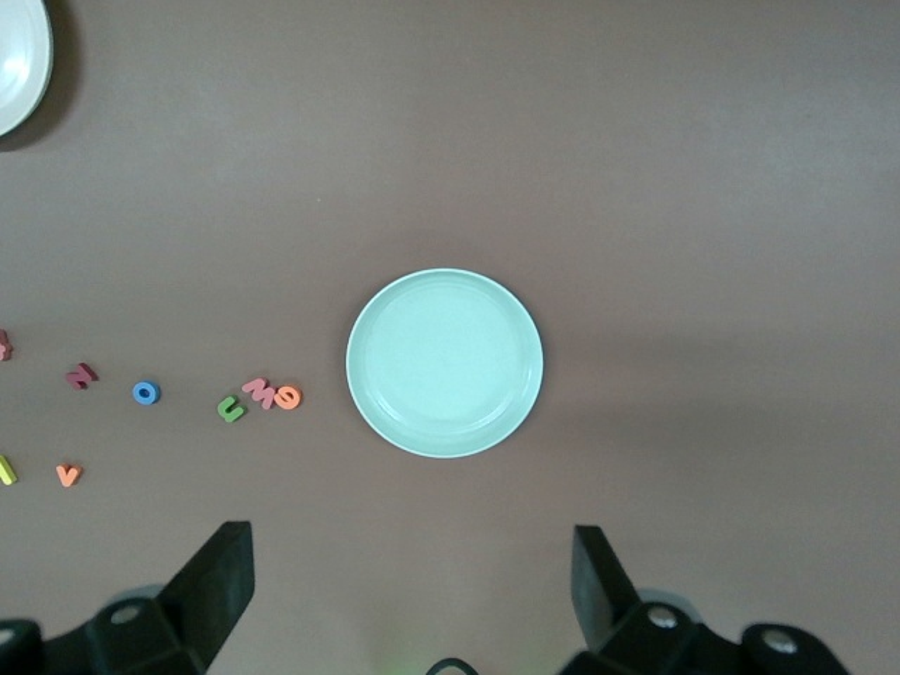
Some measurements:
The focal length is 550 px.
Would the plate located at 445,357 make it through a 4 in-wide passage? Nope.
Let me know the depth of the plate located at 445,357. 568 mm.
